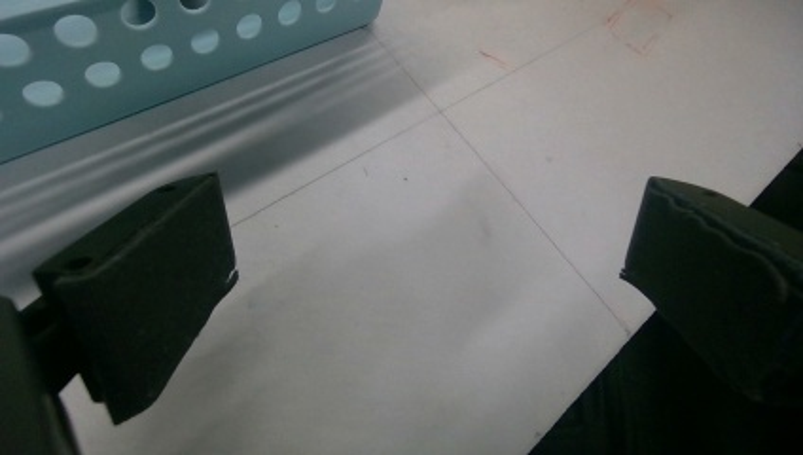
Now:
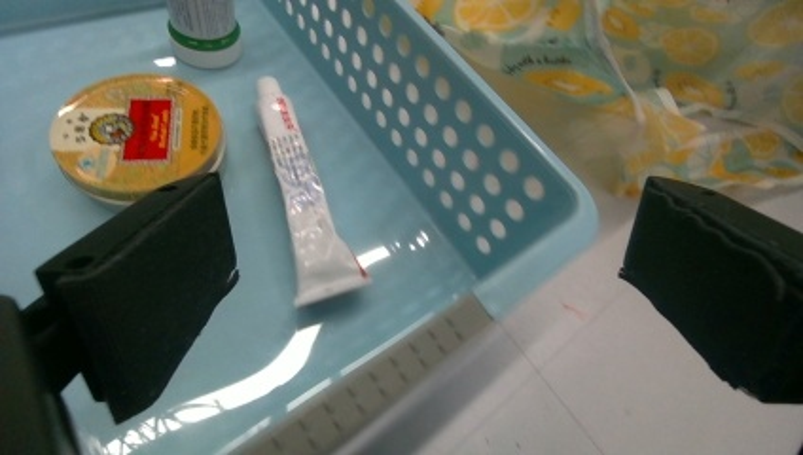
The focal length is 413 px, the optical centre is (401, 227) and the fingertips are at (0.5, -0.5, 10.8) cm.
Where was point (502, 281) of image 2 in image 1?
out of view
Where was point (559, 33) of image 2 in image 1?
out of view
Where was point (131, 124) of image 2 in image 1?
out of view
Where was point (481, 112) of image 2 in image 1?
out of view
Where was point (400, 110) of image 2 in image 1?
out of view
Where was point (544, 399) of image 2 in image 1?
[445, 138]
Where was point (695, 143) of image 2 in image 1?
out of view
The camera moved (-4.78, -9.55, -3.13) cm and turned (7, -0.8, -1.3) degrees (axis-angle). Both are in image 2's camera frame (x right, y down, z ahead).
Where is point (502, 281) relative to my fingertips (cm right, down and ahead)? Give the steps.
Match in image 1: out of view, so can't triangulate
Depth by eye: about 12.3 cm
Right of the camera = (x - centre x) * depth / focal length = (502 - 401) * 12.3 / 413 = 3.0 cm
Down from the camera = (y - centre y) * depth / focal length = (281 - 227) * 12.3 / 413 = 1.6 cm
From the fingertips = (right, down, depth) - fingertips = (3.0, 1.6, 12.3) - (0.5, -0.5, 10.8) = (2.5, 2.1, 1.5) cm
Between the fingers? no
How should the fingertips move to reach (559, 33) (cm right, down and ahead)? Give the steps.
Match in image 1: out of view, so can't triangulate
Depth by eye: about 23.2 cm
Right of the camera: about 9.0 cm
Down from the camera: about -11.0 cm
From the fingertips = (right, down, depth) - fingertips = (9.0, -11.0, 23.2) - (0.5, -0.5, 10.8) = (8.5, -10.5, 12.4) cm
Between the fingers? no
